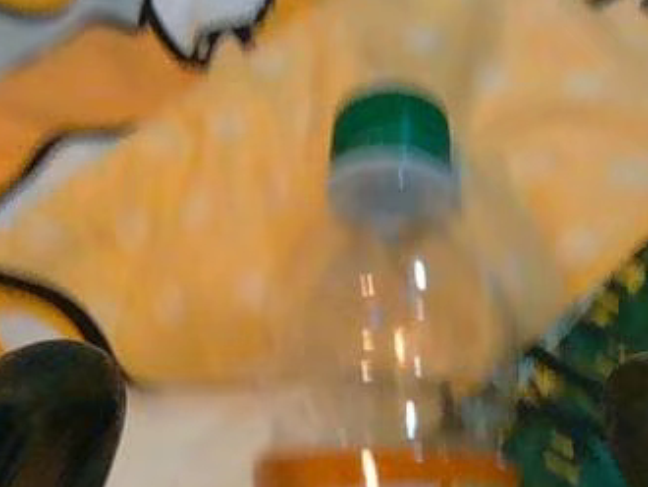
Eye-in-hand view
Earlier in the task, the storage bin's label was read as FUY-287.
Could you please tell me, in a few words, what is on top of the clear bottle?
A green cap
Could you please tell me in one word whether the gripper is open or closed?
Open
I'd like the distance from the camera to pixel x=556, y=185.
0.214 m
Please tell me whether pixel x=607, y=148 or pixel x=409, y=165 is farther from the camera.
pixel x=607, y=148
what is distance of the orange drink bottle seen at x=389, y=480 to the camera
0.141 m
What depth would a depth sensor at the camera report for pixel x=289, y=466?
0.149 m
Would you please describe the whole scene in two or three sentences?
A clear plastic bottle with a green cap and an orange band, perhaps a label, is in view between two dark gripper fingers at the lower left and right edges. Behind it is a mostly yellow-orange surface with pale spots and bold black outlines, and a dark green and yellow patterned area is at the lower right. The picture is rather blurry.
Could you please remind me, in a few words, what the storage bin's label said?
FUY-287
